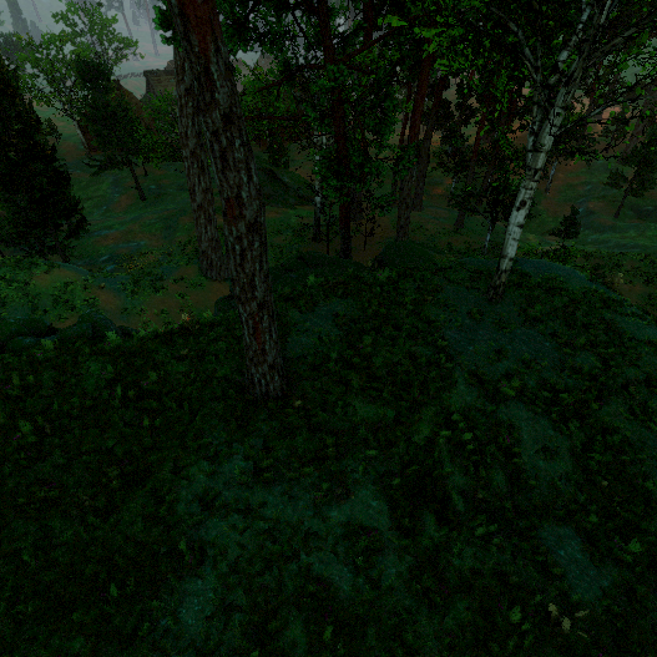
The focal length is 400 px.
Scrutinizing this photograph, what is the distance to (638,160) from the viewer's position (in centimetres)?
3699

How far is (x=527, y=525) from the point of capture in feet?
28.1

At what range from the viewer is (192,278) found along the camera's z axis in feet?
93.1

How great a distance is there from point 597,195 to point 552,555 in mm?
50229

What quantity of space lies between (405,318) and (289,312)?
365 cm

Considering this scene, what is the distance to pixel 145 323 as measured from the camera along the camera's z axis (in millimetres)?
24179

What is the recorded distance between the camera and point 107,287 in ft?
82.4

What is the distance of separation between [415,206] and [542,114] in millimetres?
31179

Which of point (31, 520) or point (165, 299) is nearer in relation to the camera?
point (31, 520)

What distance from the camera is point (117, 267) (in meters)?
33.6

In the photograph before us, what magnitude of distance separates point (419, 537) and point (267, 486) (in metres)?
3.19

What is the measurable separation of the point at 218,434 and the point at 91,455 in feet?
8.54

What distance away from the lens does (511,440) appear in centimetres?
935

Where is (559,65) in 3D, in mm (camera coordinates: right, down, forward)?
(5863, -6680, 9810)

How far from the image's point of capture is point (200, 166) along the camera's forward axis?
24349 millimetres

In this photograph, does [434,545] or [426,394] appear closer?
[434,545]

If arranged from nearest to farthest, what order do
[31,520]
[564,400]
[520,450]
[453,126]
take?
[31,520] < [520,450] < [564,400] < [453,126]

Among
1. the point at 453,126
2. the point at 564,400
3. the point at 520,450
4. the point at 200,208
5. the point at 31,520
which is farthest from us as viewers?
the point at 453,126

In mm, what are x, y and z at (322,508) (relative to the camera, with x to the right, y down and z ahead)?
(-110, 3572, 7979)

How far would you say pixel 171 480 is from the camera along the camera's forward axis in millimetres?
8455

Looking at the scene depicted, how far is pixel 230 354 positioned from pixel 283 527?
497 cm

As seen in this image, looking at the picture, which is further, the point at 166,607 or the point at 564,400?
the point at 564,400

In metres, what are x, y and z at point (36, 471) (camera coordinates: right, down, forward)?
(-6.00, 2.95, 8.56)
